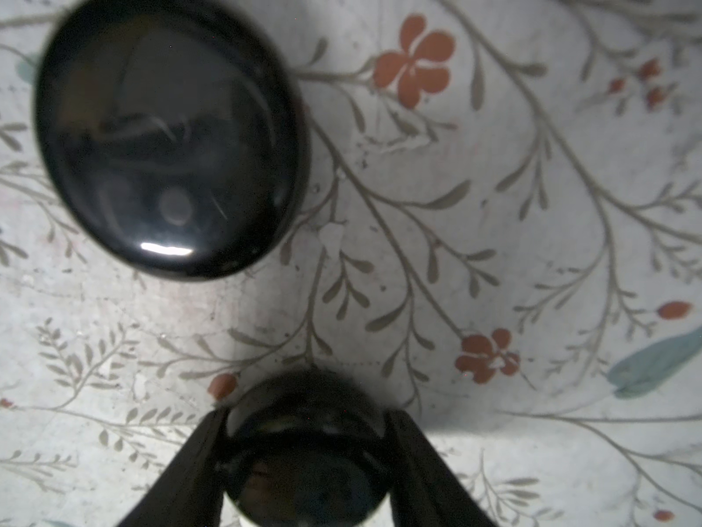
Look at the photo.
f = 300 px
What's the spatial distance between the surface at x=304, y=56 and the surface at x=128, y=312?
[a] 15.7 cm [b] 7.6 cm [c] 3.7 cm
b
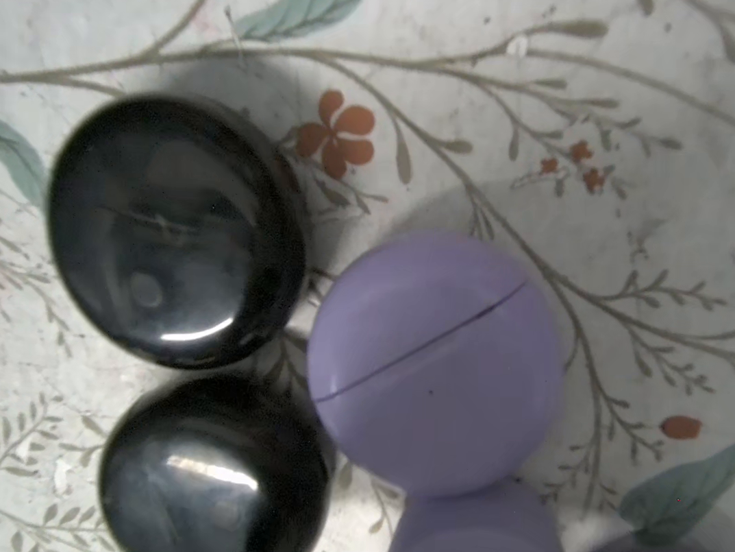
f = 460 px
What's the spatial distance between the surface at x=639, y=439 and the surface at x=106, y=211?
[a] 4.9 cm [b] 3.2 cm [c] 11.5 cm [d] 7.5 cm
c
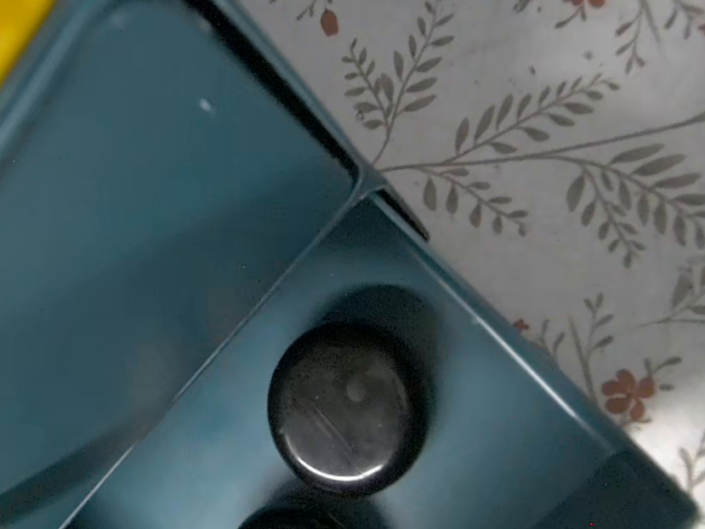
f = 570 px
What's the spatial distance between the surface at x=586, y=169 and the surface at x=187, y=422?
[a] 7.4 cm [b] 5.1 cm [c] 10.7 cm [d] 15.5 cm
d
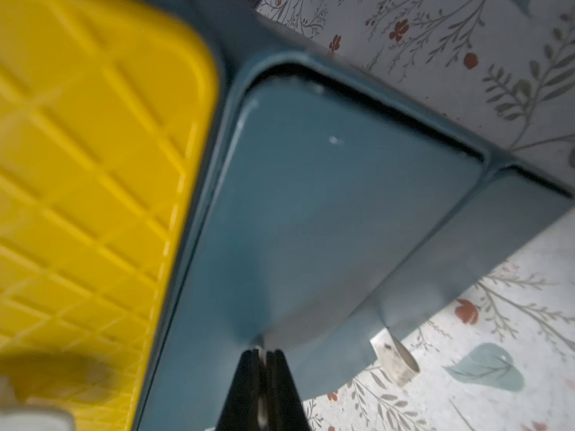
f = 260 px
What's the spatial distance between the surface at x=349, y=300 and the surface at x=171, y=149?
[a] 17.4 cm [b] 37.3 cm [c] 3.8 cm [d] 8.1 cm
d
